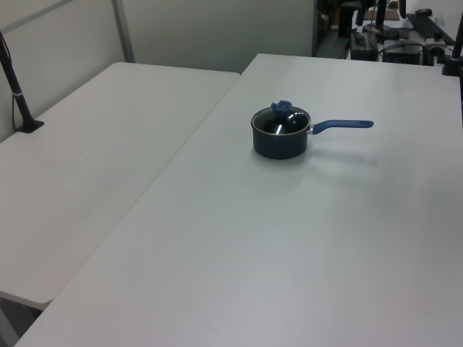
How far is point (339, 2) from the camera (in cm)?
103.8
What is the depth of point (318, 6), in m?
1.051
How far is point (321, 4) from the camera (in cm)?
105.1
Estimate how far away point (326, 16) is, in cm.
105.8
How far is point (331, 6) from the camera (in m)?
1.046
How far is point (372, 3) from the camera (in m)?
1.078
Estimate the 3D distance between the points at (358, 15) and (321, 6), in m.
0.112
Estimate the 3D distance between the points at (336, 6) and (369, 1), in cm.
10.9
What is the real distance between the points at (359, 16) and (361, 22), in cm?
1.4
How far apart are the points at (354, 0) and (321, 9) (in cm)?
8.9
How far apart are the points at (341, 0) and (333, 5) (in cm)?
2.2
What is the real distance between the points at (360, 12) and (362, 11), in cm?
0.6
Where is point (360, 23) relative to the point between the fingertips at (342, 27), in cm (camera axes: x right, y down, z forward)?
4.5, -1.1, -0.1
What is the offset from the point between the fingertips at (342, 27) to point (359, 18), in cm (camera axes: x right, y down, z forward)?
4.2, -2.2, -0.4
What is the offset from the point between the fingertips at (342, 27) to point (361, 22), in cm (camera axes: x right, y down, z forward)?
4.7, -1.2, -0.1
